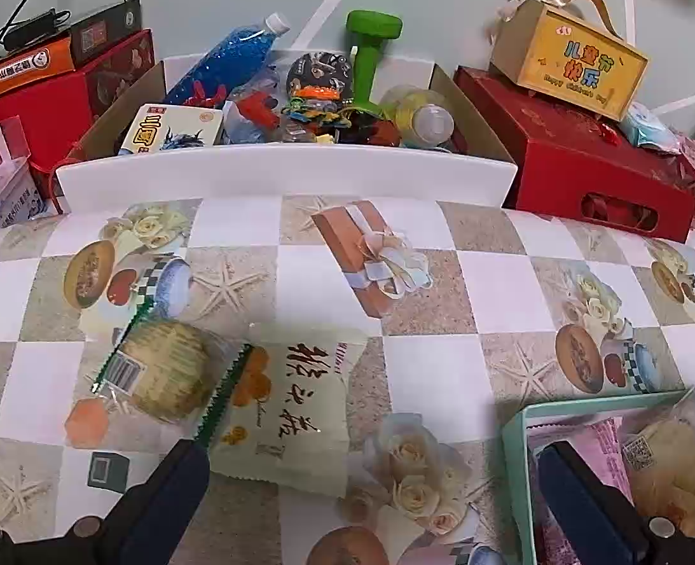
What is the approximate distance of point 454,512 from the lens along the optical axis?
16.1cm

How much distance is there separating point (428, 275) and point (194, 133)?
28.6cm

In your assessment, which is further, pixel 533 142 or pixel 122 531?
pixel 533 142

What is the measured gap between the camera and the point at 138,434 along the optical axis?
0.170 meters

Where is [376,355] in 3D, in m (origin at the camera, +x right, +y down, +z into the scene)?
(0.016, 0.040, 0.214)

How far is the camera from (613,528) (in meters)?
0.056

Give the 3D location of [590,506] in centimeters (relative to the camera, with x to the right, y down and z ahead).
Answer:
(5.6, 5.0, 6.7)

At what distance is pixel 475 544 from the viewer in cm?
15.0

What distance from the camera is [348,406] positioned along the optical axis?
194 mm

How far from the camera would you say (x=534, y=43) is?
39.5 cm

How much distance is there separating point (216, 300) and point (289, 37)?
445 millimetres

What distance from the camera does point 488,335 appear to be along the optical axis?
230 mm

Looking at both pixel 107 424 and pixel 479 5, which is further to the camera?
pixel 479 5

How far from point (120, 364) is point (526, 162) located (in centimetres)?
38.6

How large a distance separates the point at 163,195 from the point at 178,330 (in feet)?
0.504

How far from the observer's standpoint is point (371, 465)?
0.175 metres

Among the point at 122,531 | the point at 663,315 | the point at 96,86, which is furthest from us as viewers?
the point at 96,86
